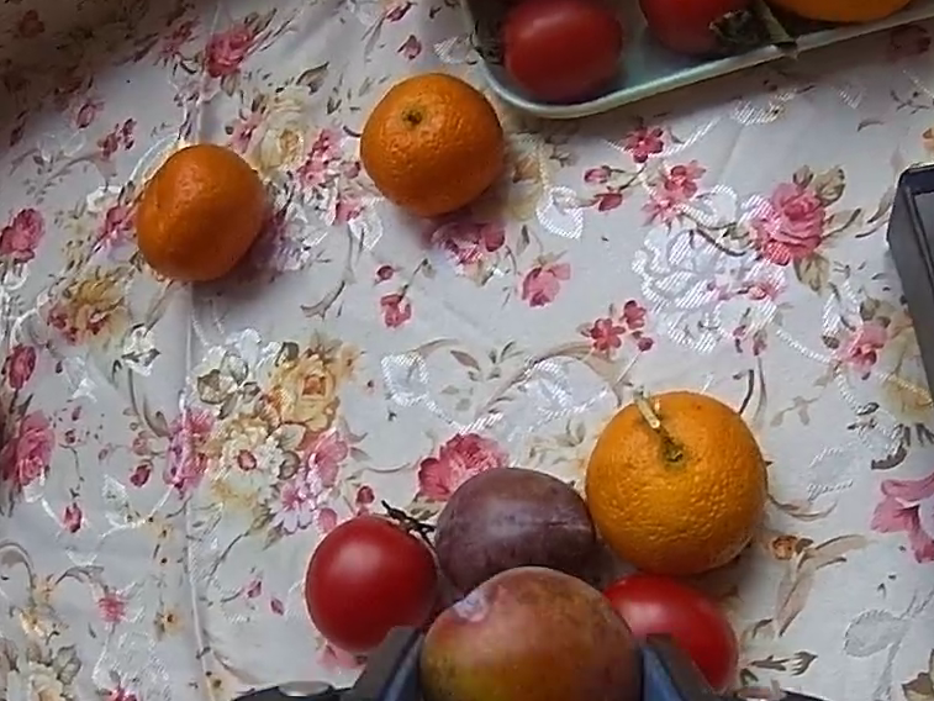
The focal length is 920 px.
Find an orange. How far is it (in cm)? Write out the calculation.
Location: (674, 496)
Endpoints: (675, 391), (675, 575)
Size in pixels = 575 − 391 = 184 px
Actual size ≈ 4.2 cm
Depth = focal length × actual size ÷ size in pixels = 920 × 4.2 ÷ 184 = 21.0 cm
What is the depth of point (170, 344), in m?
0.282
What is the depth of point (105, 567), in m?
0.271
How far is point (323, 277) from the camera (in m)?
0.271
